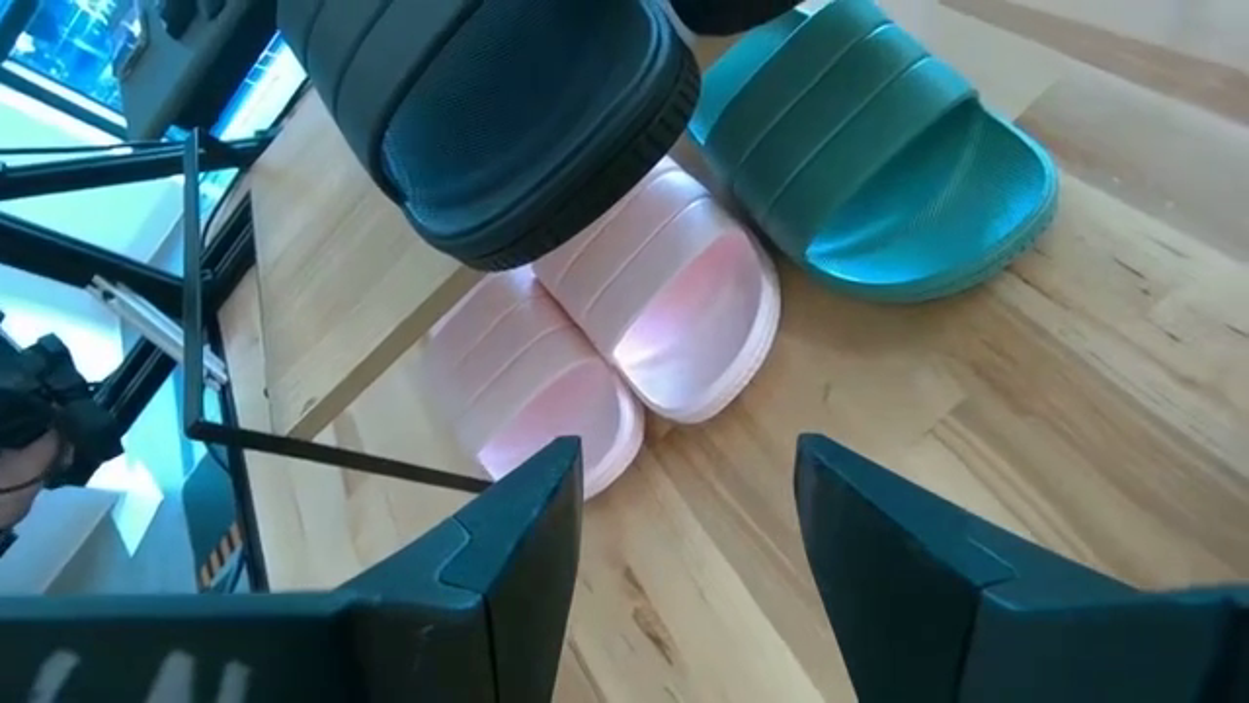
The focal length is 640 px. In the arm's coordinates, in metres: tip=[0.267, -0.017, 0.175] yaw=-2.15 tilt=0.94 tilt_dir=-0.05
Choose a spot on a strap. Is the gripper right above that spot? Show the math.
Strap: at (929, 88)
Where the gripper would land: (929, 556)
Offset right in the picture ≈ 0.043 m
Offset up in the picture ≈ 0.172 m
Picture right, in the arm's axes = (cos(yaw), sin(yaw)) = (cos(-2.15), sin(-2.15)) = (-0.547, -0.837)
Picture up, in the arm's axes = (-sin(yaw), cos(yaw)) = (0.837, -0.547)
Move = offset right × picture right + offset up × picture up = 0.043 × (-0.547, -0.837) + 0.172 × (0.837, -0.547) = (0.120, -0.130) m
Goal = tip + move = (0.267, -0.017) + (0.120, -0.130) = (0.387, -0.147) m
Distance to move = √(0.120² + (-0.130)²) = 0.177 m
Lined up (within 0.02 m)? 0.177 ≥ 0.02, so no
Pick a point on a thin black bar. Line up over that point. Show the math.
Thin black bar: at (205, 430)
Where the gripper would land: (929, 556)
Offset right in the picture ≈ -0.207 m
Offset up in the picture ≈ 0.041 m
Picture right, in the arm's axes = (cos(yaw), sin(yaw)) = (cos(-2.15), sin(-2.15)) = (-0.547, -0.837)
Picture up, in the arm's axes = (-sin(yaw), cos(yaw)) = (0.837, -0.547)
Move = offset right × picture right + offset up × picture up = -0.207 × (-0.547, -0.837) + 0.041 × (0.837, -0.547) = (0.148, 0.151) m
Goal = tip + move = (0.267, -0.017) + (0.148, 0.151) = (0.415, 0.134) m
Distance to move = √(0.148² + 0.151²) = 0.211 m
Already lined up (within 0.02 m)? 0.211 ≥ 0.02, so no
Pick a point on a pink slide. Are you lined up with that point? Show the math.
Pink slide: at (660, 280)
Where the gripper would land: (929, 556)
Offset right in the picture ≈ -0.086 m
Offset up in the picture ≈ 0.126 m
Picture right, in the arm's axes = (cos(yaw), sin(yaw)) = (cos(-2.15), sin(-2.15)) = (-0.547, -0.837)
Picture up, in the arm's axes = (-sin(yaw), cos(yaw)) = (0.837, -0.547)
Move = offset right × picture right + offset up × picture up = -0.086 × (-0.547, -0.837) + 0.126 × (0.837, -0.547) = (0.153, 0.003) m
Goal = tip + move = (0.267, -0.017) + (0.153, 0.003) = (0.420, -0.014) m
Distance to move = √(0.153² + 0.003²) = 0.153 m
Lined up (within 0.02 m)? 0.153 ≥ 0.02, so no
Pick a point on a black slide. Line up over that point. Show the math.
Black slide: at (510, 104)
Where the gripper would land: (929, 556)
Offset right in the picture ≈ -0.048 m
Offset up in the picture ≈ 0.103 m
Picture right, in the arm's axes = (cos(yaw), sin(yaw)) = (cos(-2.15), sin(-2.15)) = (-0.547, -0.837)
Picture up, in the arm's axes = (-sin(yaw), cos(yaw)) = (0.837, -0.547)
Move = offset right × picture right + offset up × picture up = -0.048 × (-0.547, -0.837) + 0.103 × (0.837, -0.547) = (0.112, -0.016) m
Goal = tip + move = (0.267, -0.017) + (0.112, -0.016) = (0.379, -0.033) m
Distance to move = √(0.112² + (-0.016)²) = 0.113 m
Already lined up (within 0.02 m)? 0.113 ≥ 0.02, so no
